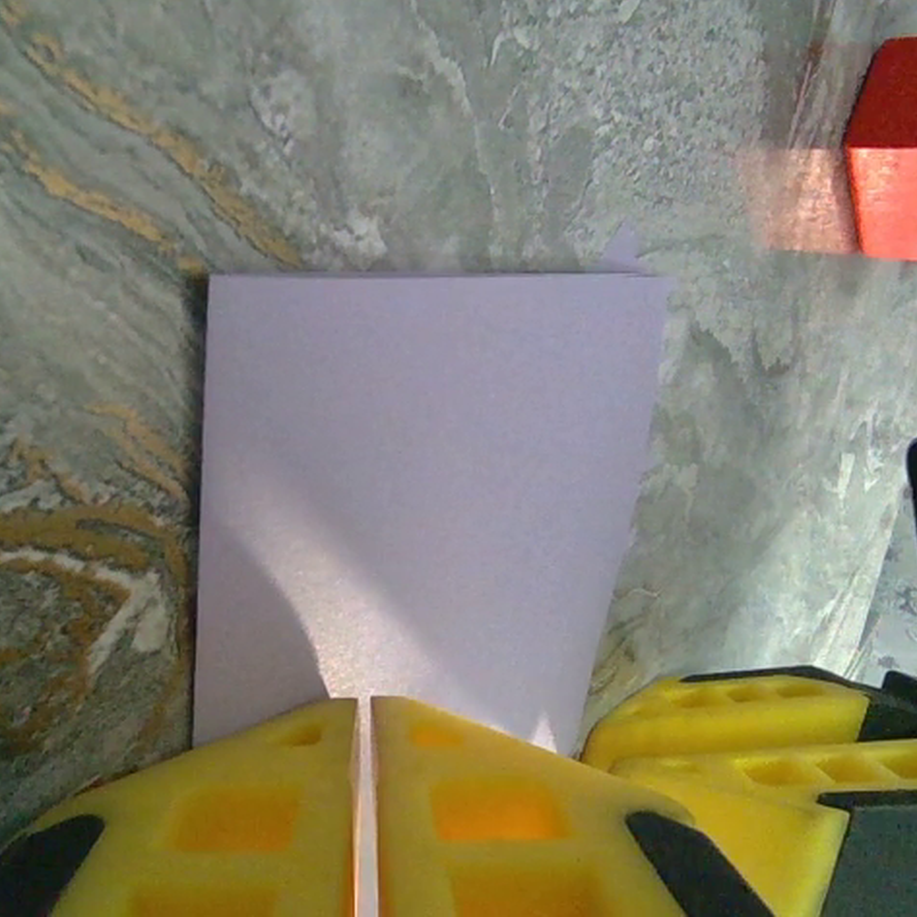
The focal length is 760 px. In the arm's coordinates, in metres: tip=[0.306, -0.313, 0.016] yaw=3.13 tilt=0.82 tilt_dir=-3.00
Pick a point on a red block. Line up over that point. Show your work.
Red block: pixel (902, 142)
Where the gripper would land: (340, 727)
Error right in the image ≈ 0.178 m
Error up in the image ≈ 0.074 m
Image right, in the arm's axes = (cos(yaw), sin(yaw)) = (cos(3.13), sin(3.13)) = (-1.000, 0.012)
Image up, in the arm's axes = (-sin(yaw), cos(yaw)) = (-0.012, -1.000)
Move = error right × image right + error up × image up = 0.178 × (-1.000, 0.012) + 0.074 × (-0.012, -1.000) = (-0.179, -0.072) m
Goal = tip + move = (0.306, -0.313) + (-0.179, -0.072) = (0.127, -0.385) m
Length of the move = √((-0.179)² + (-0.072)²) = 0.193 m
Lined up before the move (within 0.02 m)? 0.193 ≥ 0.02, so no
